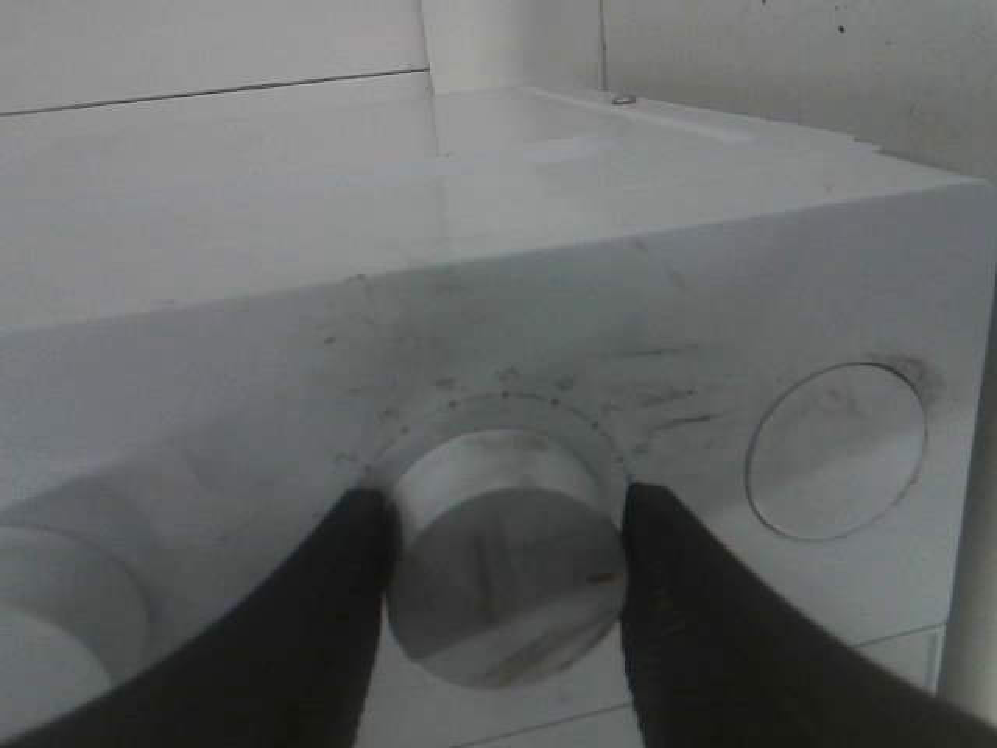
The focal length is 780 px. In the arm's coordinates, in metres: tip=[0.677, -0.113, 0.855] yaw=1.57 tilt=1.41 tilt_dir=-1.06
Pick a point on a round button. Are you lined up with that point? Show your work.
Round button: at (838, 452)
Going straight down, the gripper lands at: (499, 546)
Offset right in the image ≈ -0.010 m, ignoring height (the point only appears right of the landing spot because of the viewpoint)
Offset up in the image ≈ -0.005 m, ignoring height (the point only appears above the landing spot because of the viewpoint)
Image right, in the arm's axes = (cos(yaw), sin(yaw)) = (cos(1.57), sin(1.57)) = (0.001, 1.000)
Image up, in the arm's axes = (-sin(yaw), cos(yaw)) = (-1.000, 0.001)
Move = offset right × image right + offset up × image up = -0.010 × (0.001, 1.000) + (-0.005) × (-1.000, 0.001) = (0.005, -0.010) m
Goal = tip + move = (0.677, -0.113) + (0.005, -0.010) = (0.682, -0.123) m
Distance to move = √(0.005² + (-0.010)²) = 0.011 m
Lined up (within 0.02 m)? 0.011 < 0.02, so yes
